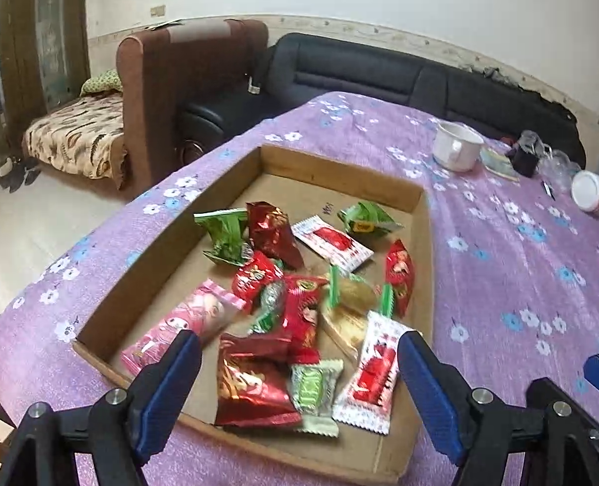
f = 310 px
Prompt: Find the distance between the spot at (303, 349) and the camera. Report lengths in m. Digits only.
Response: 0.190

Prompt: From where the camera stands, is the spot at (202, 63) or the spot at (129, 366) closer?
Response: spot at (129, 366)

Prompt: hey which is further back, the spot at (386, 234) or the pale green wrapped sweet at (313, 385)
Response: spot at (386, 234)

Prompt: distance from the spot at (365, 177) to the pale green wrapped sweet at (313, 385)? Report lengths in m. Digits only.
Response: 0.245

